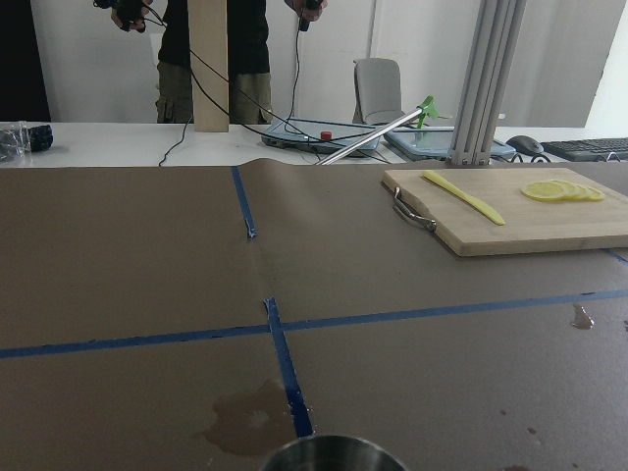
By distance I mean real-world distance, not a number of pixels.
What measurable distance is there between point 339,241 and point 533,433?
26.9 centimetres

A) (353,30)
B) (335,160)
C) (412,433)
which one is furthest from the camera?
(353,30)

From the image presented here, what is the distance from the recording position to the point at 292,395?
0.301m

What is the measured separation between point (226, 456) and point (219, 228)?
29.3 centimetres

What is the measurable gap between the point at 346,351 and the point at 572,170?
2.172 feet

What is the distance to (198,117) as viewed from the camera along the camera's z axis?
1226 millimetres

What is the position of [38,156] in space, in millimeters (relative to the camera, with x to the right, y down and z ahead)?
(-595, -177, 984)

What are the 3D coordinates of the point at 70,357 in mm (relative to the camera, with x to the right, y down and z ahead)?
(-171, 84, 319)

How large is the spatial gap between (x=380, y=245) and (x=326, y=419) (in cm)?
24.8

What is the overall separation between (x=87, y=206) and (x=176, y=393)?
33.3cm

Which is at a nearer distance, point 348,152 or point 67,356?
point 67,356

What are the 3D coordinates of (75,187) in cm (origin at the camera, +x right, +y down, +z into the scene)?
(-30.8, -6.5, 58.7)

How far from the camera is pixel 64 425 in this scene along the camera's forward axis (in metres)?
0.269

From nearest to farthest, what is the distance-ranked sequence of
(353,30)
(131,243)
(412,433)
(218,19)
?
(412,433)
(131,243)
(218,19)
(353,30)

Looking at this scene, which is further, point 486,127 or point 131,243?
point 486,127

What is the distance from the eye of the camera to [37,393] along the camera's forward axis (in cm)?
28.9

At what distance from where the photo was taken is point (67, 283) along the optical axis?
400 mm

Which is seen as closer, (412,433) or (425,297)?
(412,433)

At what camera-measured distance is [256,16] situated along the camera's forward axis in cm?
153.7

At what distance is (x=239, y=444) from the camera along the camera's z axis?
10.47 inches

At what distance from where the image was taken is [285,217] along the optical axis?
549mm

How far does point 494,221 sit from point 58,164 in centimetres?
86.3

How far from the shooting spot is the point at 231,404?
29.1cm
